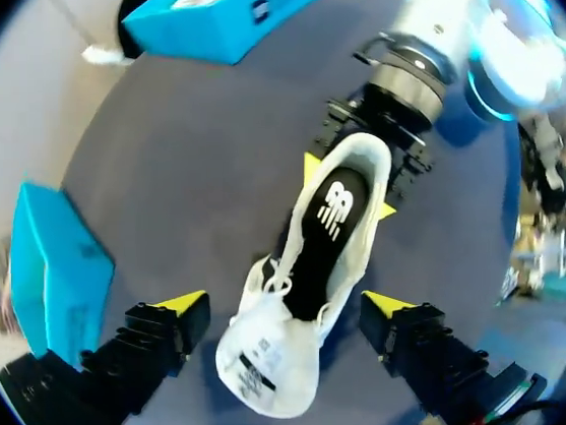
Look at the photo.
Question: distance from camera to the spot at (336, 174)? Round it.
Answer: That's 0.23 m.

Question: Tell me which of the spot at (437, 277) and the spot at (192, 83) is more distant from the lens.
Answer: The spot at (192, 83) lies farther out.

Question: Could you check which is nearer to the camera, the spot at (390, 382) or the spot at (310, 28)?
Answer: The spot at (390, 382) is the nearer one.

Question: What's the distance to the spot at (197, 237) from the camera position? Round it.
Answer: The camera is 0.28 m from the spot at (197, 237).

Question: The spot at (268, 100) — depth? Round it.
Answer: Estimated at 0.30 m.

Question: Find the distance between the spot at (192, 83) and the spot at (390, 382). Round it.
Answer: That's roughly 0.61 m.

